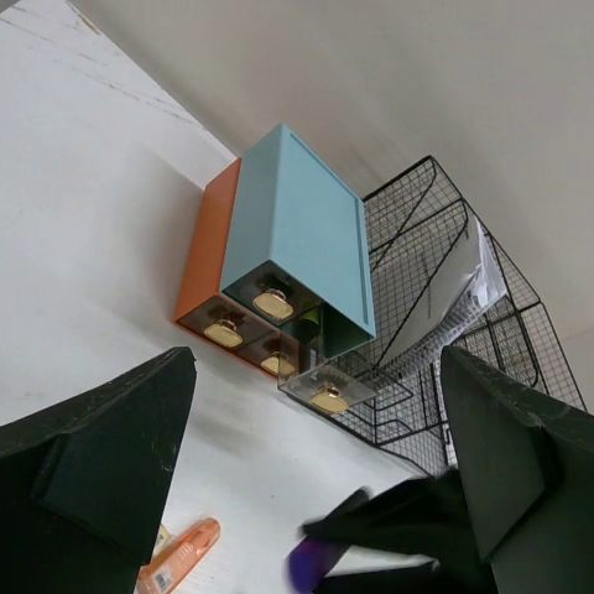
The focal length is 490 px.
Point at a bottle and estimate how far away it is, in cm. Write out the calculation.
Location: (168, 569)
Edges: (170, 547), (189, 571)
Size in pixels = √((189 − 170)² + (571 − 547)²) = 31 px
True size ≈ 2.5 cm
Distance from the camera = focal length × true size / size in pixels = 490 × 2.5 / 31 = 39.5 cm
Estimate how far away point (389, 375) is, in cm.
67.1
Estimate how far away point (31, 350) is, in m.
0.378
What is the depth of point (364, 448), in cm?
68.0
